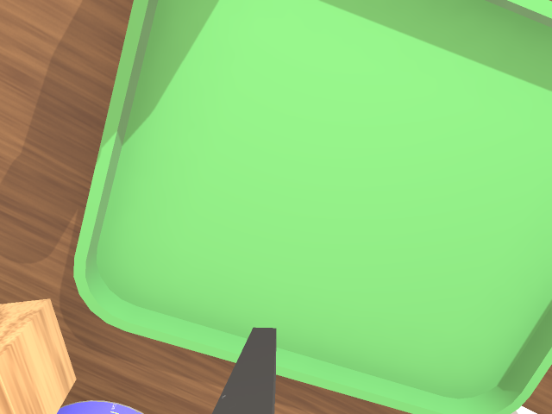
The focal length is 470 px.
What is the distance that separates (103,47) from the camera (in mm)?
205

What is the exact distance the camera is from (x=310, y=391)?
0.269 m

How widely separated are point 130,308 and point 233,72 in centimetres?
12.9

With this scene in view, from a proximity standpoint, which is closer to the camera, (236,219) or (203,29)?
(203,29)

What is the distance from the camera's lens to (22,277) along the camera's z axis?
9.57 inches

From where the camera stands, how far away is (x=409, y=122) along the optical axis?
213mm

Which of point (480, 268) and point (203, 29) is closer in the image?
point (203, 29)

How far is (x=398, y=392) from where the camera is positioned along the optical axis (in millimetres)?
255

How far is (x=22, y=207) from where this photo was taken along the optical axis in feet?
0.754

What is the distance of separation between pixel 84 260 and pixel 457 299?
187 mm

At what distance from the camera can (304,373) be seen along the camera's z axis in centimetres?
24.3

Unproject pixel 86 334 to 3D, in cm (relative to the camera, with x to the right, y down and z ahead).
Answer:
(-10.2, 6.9, 25.5)

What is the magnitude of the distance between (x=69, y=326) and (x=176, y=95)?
0.139 meters

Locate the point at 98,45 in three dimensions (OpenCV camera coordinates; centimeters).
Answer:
(-7.7, -7.0, 20.4)

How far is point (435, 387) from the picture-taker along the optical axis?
26.5 centimetres

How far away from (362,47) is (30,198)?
0.560 ft
